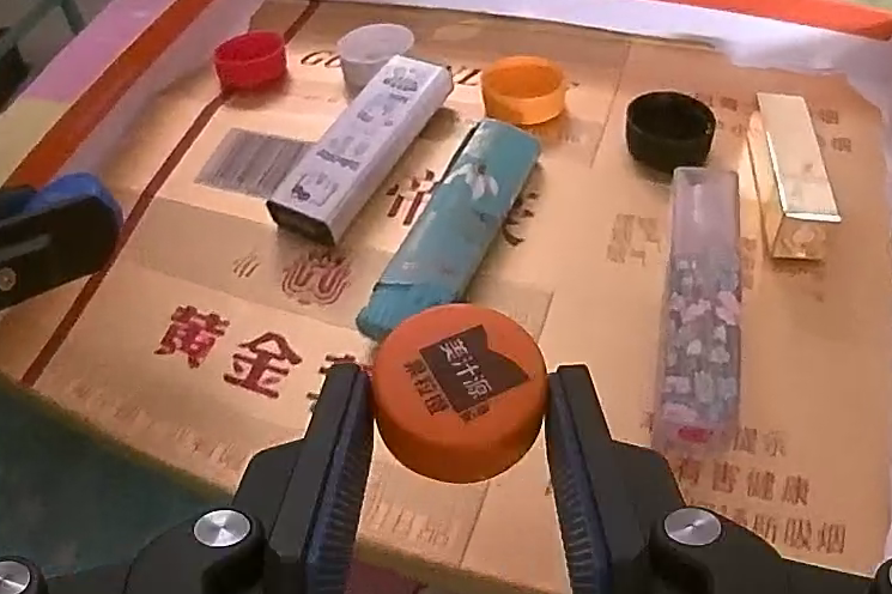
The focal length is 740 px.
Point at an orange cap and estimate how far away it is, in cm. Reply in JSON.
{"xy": [461, 391], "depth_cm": 11.7}
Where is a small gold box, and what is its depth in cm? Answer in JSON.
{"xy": [796, 173], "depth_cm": 20.4}
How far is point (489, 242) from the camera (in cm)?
21.7
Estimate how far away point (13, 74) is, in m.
1.509
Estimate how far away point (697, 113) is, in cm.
24.1
